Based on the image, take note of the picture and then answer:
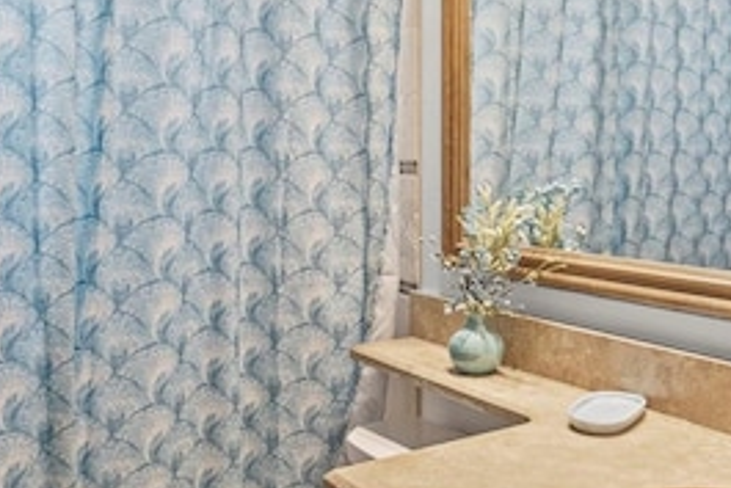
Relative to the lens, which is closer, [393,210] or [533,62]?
[533,62]

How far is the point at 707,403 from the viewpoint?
1148 mm

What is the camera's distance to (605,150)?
1456 mm

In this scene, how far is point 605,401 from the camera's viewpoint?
3.95ft

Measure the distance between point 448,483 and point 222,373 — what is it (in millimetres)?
904

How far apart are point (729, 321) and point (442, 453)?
46cm

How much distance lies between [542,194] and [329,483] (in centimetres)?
76

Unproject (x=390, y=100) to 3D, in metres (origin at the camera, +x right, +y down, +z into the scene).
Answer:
(0.06, -0.34, 1.91)

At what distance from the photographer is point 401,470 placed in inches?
40.7

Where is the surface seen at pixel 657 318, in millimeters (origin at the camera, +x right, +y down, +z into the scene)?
(471, 117, 1286)

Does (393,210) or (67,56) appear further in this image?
(393,210)

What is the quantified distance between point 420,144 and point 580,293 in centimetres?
59

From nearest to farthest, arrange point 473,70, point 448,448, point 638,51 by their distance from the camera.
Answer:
1. point 448,448
2. point 638,51
3. point 473,70

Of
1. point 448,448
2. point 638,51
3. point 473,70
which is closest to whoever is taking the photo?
point 448,448

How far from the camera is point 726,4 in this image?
1.19 meters

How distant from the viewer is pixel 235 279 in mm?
1773

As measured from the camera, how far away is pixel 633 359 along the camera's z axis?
128 cm

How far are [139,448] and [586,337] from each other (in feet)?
3.05

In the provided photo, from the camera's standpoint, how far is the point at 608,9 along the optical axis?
145 centimetres

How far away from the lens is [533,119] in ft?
5.23

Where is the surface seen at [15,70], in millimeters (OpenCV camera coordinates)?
(-632, -323, 1543)

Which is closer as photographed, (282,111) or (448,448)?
(448,448)

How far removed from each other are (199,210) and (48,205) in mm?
286
